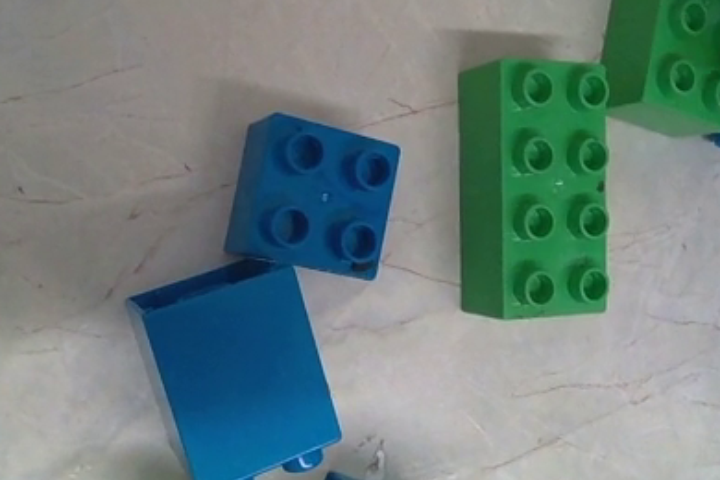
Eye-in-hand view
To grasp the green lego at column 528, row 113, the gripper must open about 3.6 cm.
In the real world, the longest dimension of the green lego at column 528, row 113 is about 6.2 cm.
